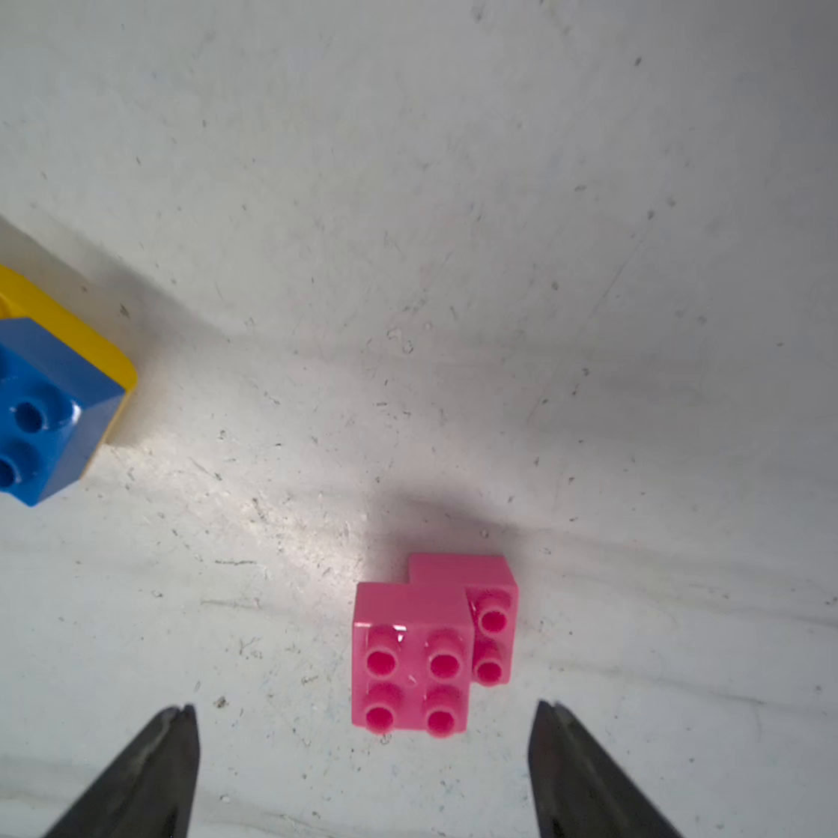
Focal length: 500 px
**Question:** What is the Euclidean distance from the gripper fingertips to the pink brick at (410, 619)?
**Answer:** 3.9 cm

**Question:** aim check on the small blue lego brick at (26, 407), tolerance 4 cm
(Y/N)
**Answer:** N

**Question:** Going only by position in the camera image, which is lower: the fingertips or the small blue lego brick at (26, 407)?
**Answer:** the fingertips

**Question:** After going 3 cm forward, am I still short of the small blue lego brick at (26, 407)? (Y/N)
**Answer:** Y

